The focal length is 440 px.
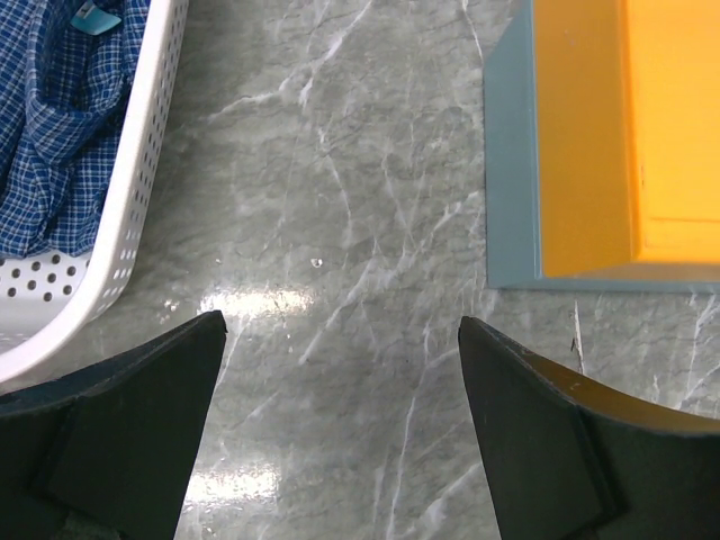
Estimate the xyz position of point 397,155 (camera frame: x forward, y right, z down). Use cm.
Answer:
(30.7, 2.7, -8.2)

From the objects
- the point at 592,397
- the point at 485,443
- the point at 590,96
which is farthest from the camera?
the point at 590,96

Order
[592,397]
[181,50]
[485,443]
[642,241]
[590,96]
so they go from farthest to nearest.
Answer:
[181,50]
[590,96]
[642,241]
[485,443]
[592,397]

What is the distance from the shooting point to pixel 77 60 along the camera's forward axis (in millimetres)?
246

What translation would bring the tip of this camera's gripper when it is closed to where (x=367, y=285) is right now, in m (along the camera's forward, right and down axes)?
(0.146, 0.012, -0.009)

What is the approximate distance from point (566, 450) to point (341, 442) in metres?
0.228

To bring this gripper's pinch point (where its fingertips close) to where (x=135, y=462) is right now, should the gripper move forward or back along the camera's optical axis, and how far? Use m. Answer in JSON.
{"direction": "back", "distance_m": 0.057}

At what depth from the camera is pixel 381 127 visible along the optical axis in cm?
30.8

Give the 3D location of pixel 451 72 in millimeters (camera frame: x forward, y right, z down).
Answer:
(318, 68, -145)

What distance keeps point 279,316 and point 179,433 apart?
0.175 metres

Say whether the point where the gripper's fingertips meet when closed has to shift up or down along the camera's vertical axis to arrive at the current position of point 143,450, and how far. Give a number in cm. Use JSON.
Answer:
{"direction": "down", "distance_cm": 2.1}

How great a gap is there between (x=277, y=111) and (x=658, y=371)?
324mm

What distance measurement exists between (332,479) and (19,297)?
0.226 metres

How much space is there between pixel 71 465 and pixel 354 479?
237 millimetres

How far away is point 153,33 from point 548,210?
21.3cm

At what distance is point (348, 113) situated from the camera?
30.7cm

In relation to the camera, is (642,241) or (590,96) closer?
(642,241)

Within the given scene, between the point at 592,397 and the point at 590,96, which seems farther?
the point at 590,96

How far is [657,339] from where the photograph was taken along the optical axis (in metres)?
0.311

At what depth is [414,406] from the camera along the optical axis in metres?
0.290

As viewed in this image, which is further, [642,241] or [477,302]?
[477,302]

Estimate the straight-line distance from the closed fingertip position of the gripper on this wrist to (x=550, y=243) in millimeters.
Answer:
130

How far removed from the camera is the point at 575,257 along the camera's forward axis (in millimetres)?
199

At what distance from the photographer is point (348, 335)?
0.954 feet

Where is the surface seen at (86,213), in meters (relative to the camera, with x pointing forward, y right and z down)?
(0.264, -0.165, -0.036)

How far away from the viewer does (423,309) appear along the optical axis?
297mm

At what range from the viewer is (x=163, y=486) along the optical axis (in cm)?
10.6
